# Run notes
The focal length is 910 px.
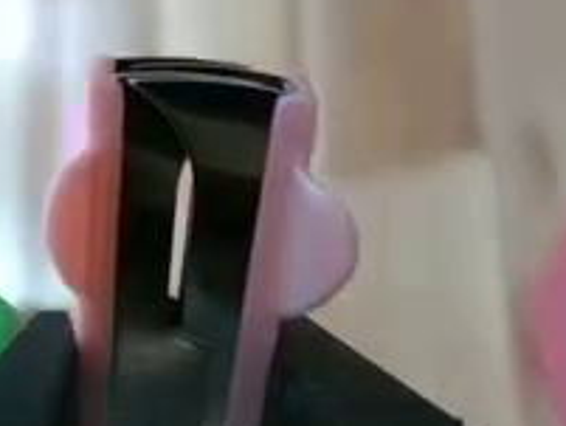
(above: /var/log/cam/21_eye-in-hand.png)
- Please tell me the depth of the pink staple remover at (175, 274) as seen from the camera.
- It's about 9.3 cm away.
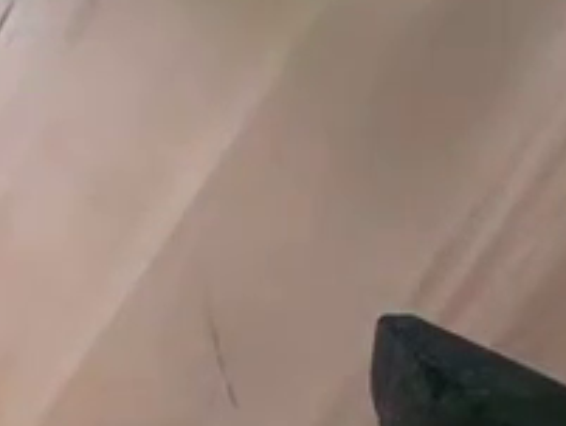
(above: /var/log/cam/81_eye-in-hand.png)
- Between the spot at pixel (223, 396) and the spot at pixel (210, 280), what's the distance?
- ~2.3 cm
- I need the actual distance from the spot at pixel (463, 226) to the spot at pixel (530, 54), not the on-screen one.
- My estimate is 3.1 cm.
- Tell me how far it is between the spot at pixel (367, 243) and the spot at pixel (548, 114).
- Looks like 3.7 cm.
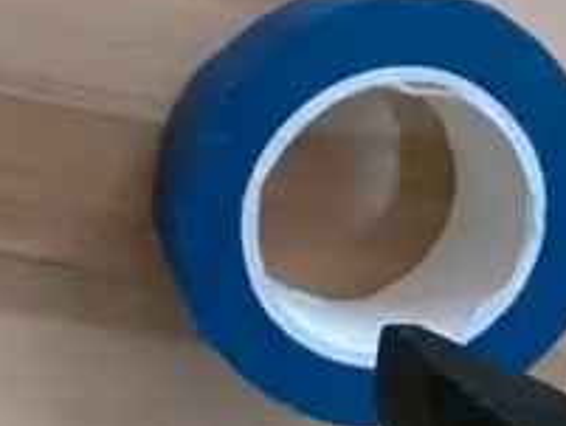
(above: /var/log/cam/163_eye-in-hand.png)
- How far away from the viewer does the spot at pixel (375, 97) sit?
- Roughly 15.5 cm from the viewpoint.
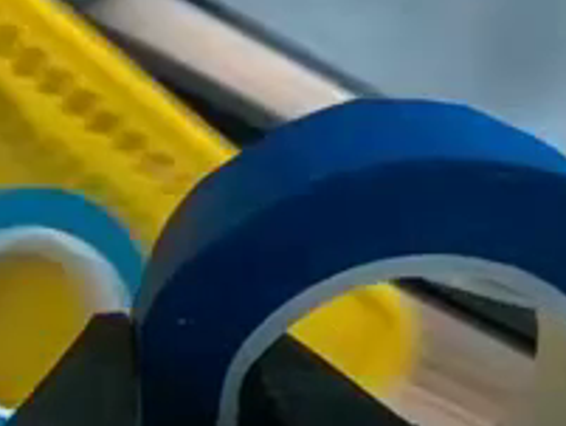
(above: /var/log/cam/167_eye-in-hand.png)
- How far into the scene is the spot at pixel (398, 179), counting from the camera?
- Depth: 8.9 cm.
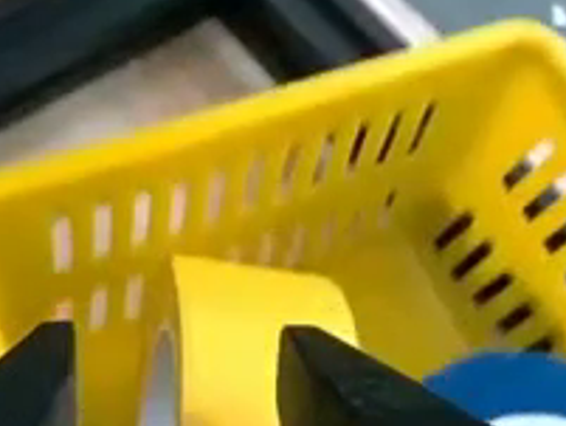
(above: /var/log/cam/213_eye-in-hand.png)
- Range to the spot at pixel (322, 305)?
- It's about 13.6 cm away.
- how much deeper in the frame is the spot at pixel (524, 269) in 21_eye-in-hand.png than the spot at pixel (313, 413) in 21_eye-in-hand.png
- It's 11.6 cm farther away.
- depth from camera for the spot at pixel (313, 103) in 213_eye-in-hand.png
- Around 15.2 cm.
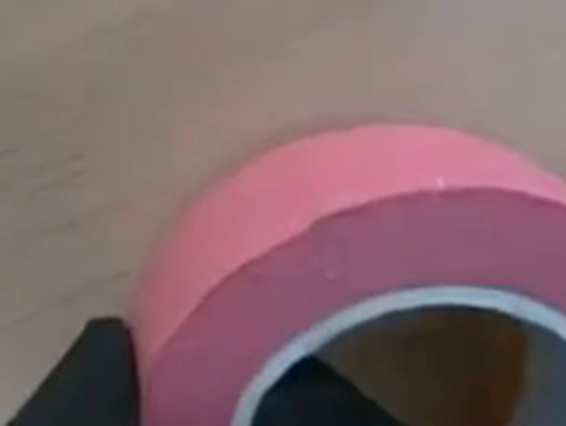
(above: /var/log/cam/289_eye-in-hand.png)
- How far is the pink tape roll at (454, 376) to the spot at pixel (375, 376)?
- My estimate is 1.1 cm.
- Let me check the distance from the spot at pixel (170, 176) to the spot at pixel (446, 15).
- That's roughly 3.5 cm.
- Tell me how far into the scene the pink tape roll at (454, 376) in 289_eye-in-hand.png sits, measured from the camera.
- It's 11.7 cm away.
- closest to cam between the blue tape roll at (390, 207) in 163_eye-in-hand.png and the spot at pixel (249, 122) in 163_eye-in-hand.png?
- The spot at pixel (249, 122) in 163_eye-in-hand.png is nearer the lens.
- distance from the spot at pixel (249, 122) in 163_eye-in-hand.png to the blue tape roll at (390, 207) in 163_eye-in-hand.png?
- About 4.3 cm apart.
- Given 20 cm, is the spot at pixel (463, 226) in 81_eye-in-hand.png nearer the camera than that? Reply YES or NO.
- YES.
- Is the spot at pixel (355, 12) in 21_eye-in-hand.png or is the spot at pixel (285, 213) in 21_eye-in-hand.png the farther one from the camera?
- The spot at pixel (355, 12) in 21_eye-in-hand.png lies farther out.
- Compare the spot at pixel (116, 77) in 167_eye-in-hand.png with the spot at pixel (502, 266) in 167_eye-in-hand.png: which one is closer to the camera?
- The spot at pixel (502, 266) in 167_eye-in-hand.png is closer.
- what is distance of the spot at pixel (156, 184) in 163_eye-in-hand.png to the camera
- It's about 14.8 cm away.
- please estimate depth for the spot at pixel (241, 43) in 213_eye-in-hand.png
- That's 22.6 cm.
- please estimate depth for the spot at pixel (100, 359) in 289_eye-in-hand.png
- The depth is 8.9 cm.
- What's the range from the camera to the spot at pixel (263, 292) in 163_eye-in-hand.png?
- The depth is 13.2 cm.
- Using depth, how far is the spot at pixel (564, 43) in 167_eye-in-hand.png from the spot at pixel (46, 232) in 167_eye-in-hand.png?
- Around 132.0 cm.
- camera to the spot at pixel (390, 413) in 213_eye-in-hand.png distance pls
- About 8.3 cm.
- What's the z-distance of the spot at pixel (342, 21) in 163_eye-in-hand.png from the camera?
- Looks like 12.6 cm.
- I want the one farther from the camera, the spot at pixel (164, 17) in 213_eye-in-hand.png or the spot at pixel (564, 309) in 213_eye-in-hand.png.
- The spot at pixel (164, 17) in 213_eye-in-hand.png is more distant.
